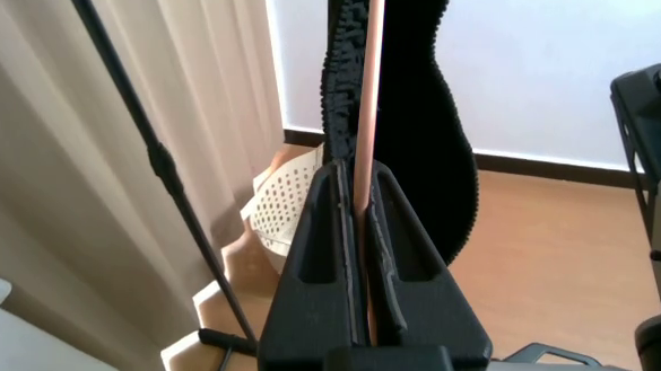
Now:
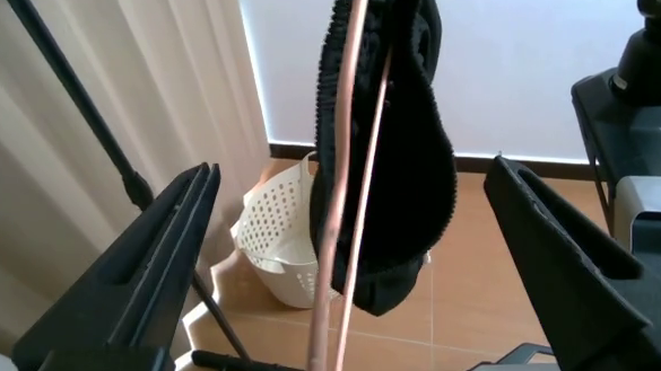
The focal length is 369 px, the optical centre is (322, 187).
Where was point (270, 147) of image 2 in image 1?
[285, 132]
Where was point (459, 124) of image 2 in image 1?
[478, 120]
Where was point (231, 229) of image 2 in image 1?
[241, 211]
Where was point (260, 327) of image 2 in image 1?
[267, 310]
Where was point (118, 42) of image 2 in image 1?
[144, 14]
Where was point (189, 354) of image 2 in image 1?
[196, 332]
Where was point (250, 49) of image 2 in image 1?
[271, 31]
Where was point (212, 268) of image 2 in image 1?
[223, 250]
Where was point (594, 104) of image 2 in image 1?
[637, 99]
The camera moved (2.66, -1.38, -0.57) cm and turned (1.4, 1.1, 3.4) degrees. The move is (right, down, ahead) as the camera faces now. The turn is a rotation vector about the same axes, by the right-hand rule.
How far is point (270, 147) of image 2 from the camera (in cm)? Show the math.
Match in image 1: (285, 132)
Lens distortion: small
Without the rotation = (285, 132) rotated by (-1.4, -1.1, -3.4) degrees = (275, 144)
Shift in x = 275 − 270 = 5 px, too small to triangulate
Depth ≈ 188.3 cm
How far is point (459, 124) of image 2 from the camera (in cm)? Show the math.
Match in image 1: (478, 120)
Lens distortion: small
Without the rotation = (478, 120) rotated by (-1.4, -1.1, -3.4) degrees = (465, 121)
Shift in x = 465 − 459 = 6 px, too small to triangulate
Depth ≈ 149.1 cm
